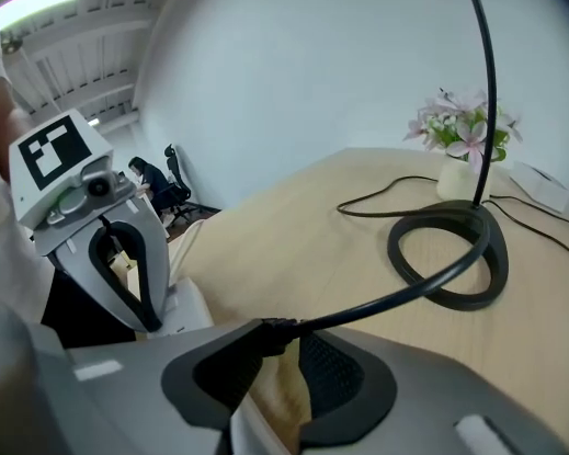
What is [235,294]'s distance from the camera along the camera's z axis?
0.561 feet

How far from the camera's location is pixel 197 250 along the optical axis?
0.260m

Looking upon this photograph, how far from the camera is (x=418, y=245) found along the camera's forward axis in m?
0.171

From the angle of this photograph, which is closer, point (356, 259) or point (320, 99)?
point (356, 259)

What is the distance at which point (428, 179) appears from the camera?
317mm

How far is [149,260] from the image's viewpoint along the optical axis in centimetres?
11.4

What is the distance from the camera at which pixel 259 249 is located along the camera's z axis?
231 mm

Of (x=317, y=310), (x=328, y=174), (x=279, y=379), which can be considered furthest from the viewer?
(x=328, y=174)

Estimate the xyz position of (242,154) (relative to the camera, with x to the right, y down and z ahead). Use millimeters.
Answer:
(-350, -631, 1335)

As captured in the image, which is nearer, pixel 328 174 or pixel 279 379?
pixel 279 379

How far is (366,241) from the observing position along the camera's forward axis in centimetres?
20.0

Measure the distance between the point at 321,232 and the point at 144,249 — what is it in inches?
8.33

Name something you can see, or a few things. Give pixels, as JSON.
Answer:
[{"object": "cord", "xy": [398, 297]}]

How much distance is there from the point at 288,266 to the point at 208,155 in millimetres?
1915

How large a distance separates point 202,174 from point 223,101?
1.126m

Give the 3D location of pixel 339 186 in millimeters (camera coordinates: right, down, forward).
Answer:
(123, -92, 361)

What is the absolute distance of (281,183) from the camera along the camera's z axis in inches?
18.35

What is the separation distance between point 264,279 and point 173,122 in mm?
2666
